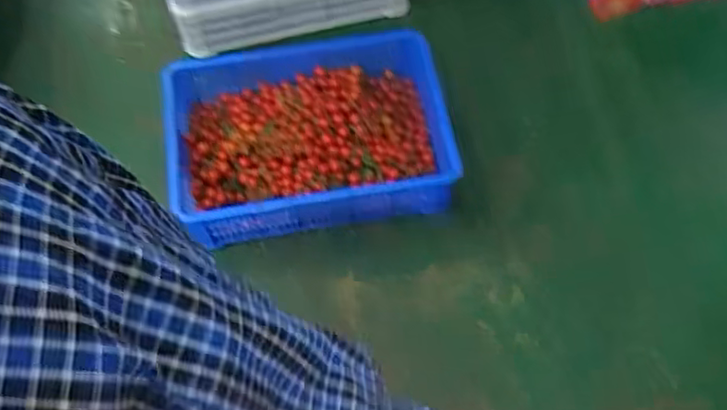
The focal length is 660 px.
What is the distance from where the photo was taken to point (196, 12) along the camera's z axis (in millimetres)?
1650

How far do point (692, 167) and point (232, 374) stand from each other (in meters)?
1.588

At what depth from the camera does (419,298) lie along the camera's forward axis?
5.007 feet

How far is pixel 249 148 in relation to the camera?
153.3cm

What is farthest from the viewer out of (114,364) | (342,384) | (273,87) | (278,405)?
(273,87)

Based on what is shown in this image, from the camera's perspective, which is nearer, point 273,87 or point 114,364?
point 114,364

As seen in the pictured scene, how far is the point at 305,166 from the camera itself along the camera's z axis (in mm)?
1500

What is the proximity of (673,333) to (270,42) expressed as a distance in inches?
47.71

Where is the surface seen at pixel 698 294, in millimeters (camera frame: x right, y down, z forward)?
(760, 202, 1496)

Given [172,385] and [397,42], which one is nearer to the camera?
[172,385]

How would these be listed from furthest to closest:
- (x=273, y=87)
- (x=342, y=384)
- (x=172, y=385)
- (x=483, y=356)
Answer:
(x=273, y=87)
(x=483, y=356)
(x=342, y=384)
(x=172, y=385)

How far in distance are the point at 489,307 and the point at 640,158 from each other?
1.668 ft

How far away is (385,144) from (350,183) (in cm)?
12.7

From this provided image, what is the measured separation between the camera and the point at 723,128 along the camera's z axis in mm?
1549

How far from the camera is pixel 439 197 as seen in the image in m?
1.533

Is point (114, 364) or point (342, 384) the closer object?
point (114, 364)

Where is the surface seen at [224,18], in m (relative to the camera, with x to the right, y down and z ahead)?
(-0.355, -0.475, 1.687)

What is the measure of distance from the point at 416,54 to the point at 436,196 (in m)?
0.327

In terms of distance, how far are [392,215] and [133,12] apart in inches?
41.65

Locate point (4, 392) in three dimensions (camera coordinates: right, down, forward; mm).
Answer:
(-77, 40, 141)

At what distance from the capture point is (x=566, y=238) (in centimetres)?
154.2

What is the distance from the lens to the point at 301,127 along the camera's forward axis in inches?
59.80

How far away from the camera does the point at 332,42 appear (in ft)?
5.220
